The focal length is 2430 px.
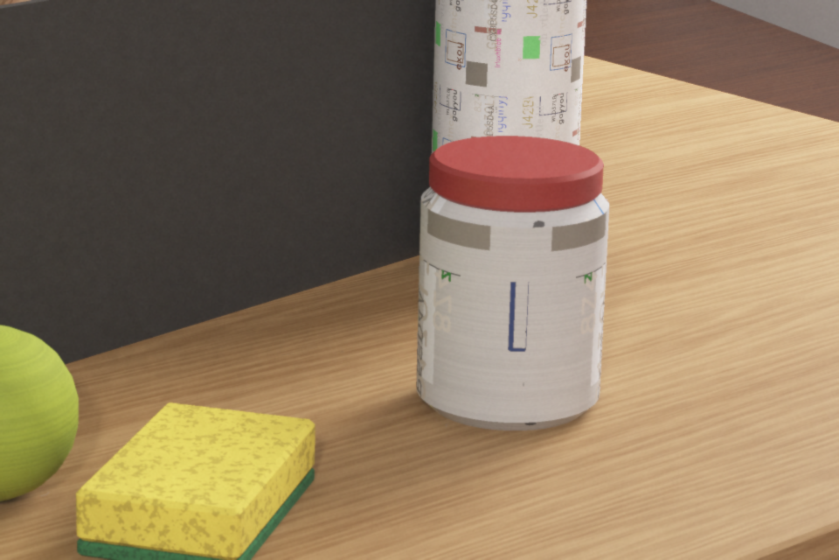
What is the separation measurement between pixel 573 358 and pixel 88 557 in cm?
24.1

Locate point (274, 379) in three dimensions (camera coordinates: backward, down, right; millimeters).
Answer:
(-1105, 45, -66)

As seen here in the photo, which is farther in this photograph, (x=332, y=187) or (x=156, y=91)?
(x=332, y=187)

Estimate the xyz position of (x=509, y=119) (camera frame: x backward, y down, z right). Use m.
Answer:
(-1.212, -0.080, 0.045)

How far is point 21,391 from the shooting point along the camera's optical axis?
3.059 feet

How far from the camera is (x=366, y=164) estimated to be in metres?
1.243

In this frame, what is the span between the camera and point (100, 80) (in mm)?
1093

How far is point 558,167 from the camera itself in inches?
40.69

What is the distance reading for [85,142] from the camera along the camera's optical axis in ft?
3.592

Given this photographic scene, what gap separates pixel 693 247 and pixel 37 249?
1.293 ft

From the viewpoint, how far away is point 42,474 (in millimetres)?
949

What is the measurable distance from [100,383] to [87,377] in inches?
0.40

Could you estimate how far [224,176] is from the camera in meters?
1.167

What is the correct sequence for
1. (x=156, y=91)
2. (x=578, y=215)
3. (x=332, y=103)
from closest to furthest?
(x=578, y=215), (x=156, y=91), (x=332, y=103)

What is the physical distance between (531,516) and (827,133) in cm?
66.8

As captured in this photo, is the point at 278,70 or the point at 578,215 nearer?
the point at 578,215

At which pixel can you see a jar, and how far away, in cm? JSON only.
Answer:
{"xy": [511, 282], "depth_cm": 102.4}

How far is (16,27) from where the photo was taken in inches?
41.35
